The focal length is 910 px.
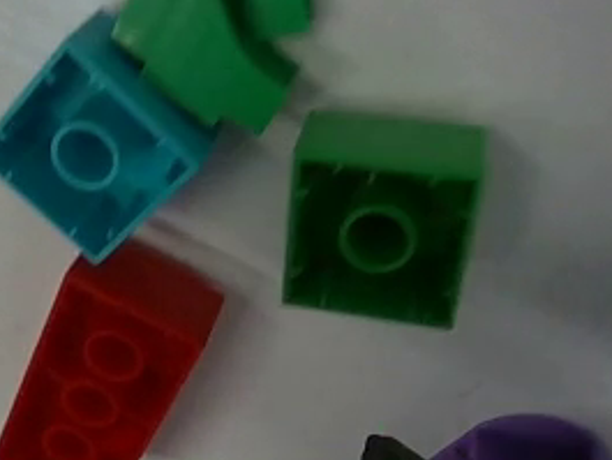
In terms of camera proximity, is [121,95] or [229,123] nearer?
[121,95]

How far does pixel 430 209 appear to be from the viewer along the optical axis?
0.540 feet

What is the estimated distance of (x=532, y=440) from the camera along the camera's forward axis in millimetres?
205

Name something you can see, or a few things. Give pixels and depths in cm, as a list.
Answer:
- red brick [112, 380]: 18.9 cm
- teal brick [93, 162]: 16.8 cm

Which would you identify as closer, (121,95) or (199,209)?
(121,95)

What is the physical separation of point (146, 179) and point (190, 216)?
26 millimetres

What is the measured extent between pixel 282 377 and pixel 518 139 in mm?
75

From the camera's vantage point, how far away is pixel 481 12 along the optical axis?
0.165 meters

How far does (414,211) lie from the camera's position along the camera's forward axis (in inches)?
6.38

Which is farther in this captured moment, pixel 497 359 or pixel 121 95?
pixel 497 359

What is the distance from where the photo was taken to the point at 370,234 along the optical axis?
0.169 m

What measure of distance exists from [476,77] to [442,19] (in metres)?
0.012

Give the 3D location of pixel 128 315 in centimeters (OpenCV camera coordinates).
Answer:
(-3.7, 1.8, 18.6)

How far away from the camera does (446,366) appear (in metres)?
0.201

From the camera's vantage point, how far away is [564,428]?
0.667 ft

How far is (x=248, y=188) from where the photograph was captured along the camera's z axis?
187 millimetres

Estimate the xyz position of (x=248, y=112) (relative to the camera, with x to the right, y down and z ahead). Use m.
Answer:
(-0.010, -0.020, 0.163)

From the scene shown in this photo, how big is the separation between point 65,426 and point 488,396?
0.095 m
